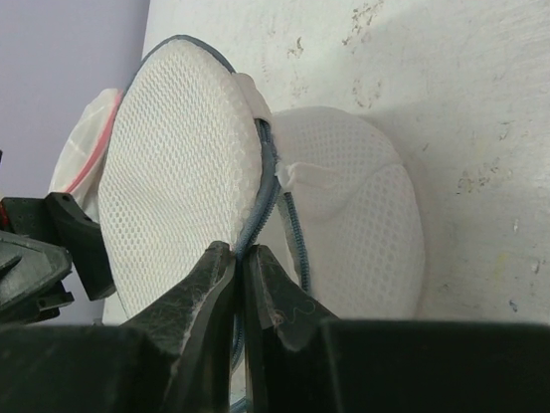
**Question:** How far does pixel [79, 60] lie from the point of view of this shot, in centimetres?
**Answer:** 73.5

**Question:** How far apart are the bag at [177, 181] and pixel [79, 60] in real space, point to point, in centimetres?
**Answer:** 67.2

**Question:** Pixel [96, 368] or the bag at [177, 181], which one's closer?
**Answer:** pixel [96, 368]

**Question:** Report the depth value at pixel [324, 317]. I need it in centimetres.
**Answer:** 8.5

